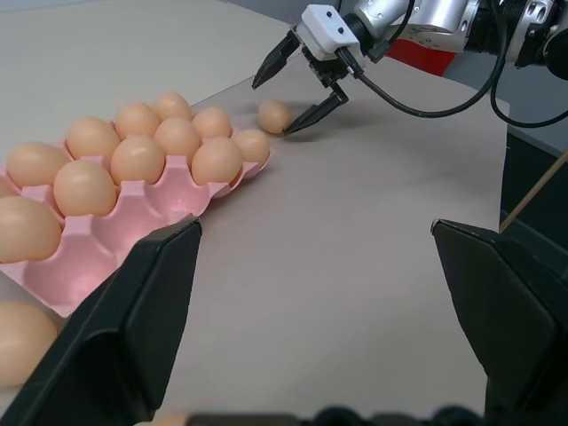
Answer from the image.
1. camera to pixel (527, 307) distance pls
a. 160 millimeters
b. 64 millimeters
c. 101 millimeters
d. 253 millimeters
b. 64 millimeters
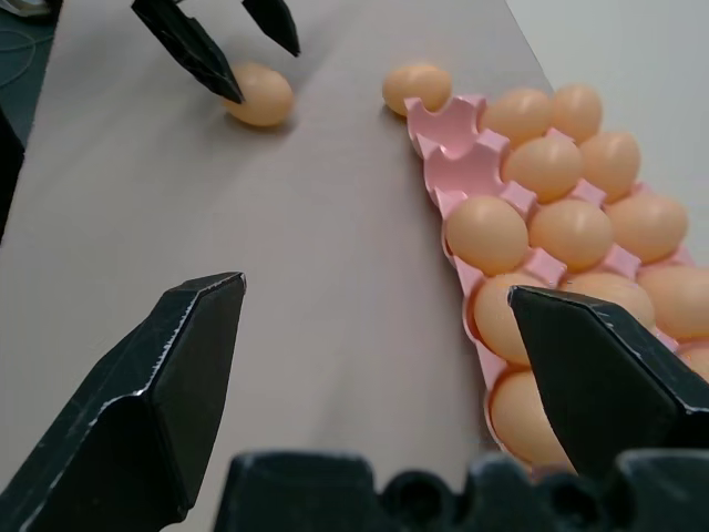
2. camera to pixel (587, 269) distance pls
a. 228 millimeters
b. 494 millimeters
a. 228 millimeters
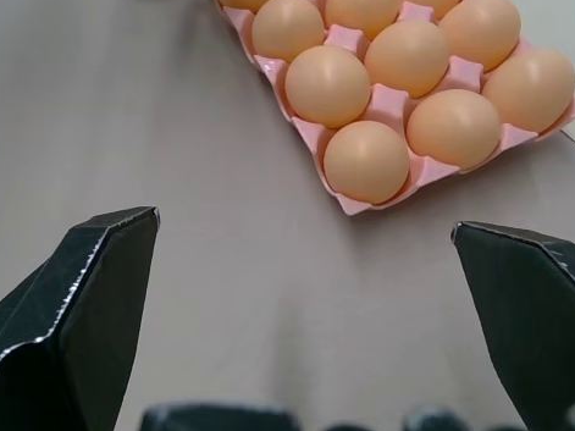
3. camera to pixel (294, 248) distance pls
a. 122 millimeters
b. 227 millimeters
b. 227 millimeters
